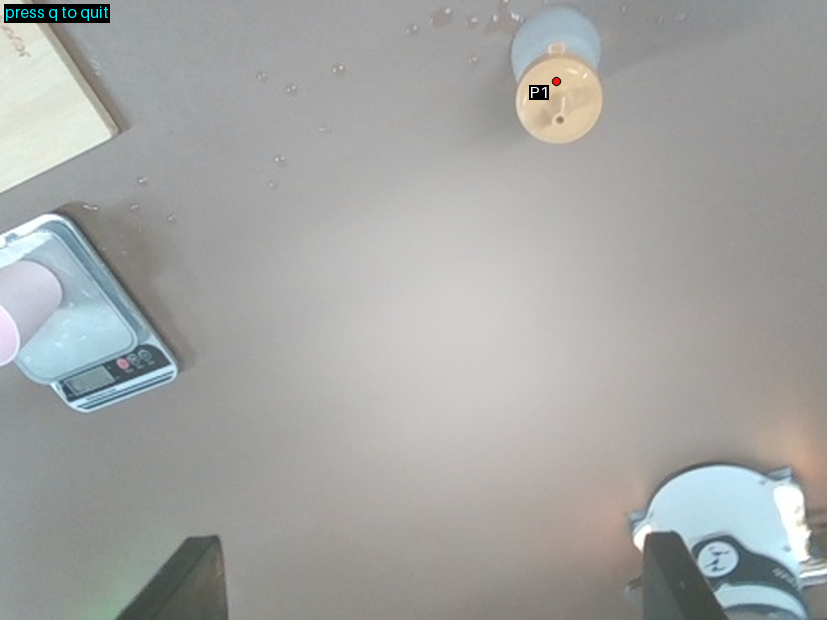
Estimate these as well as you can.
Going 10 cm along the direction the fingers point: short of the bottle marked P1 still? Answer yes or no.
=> yes
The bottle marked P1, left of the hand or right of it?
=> right
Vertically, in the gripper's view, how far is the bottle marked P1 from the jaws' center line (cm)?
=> up: 15.0 cm
